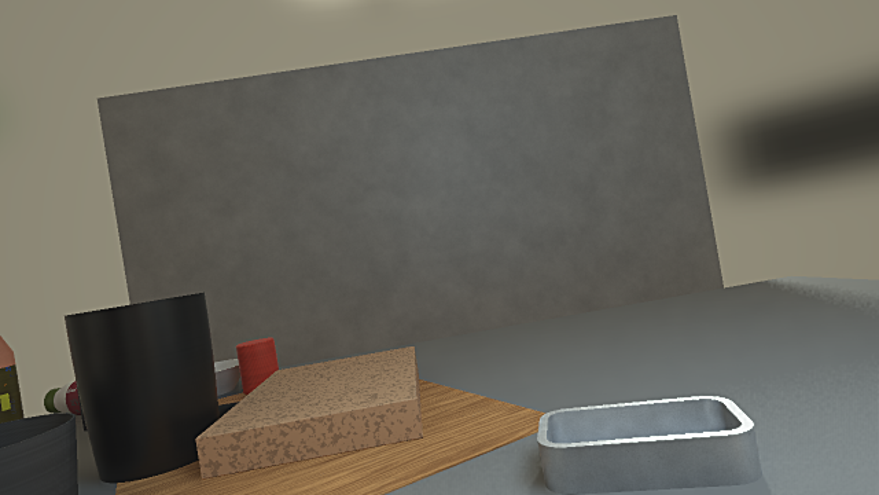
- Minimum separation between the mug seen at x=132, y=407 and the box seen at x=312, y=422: 0.011m
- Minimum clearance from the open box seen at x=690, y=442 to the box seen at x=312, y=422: 0.095m
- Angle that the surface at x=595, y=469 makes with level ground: 90 deg
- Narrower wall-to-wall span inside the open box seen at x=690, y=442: 0.047m
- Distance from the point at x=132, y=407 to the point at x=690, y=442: 0.352m
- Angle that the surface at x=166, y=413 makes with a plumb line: 3 deg
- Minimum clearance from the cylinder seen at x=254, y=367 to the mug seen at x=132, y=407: 0.104m
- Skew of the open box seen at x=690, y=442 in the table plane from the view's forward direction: 77 deg
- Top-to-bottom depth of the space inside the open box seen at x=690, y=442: 0.018m
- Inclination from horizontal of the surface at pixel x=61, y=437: 85 deg
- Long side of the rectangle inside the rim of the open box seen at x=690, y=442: 0.090m
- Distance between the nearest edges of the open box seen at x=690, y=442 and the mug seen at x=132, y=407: 0.258m
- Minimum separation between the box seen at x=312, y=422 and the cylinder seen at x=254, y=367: 0.043m
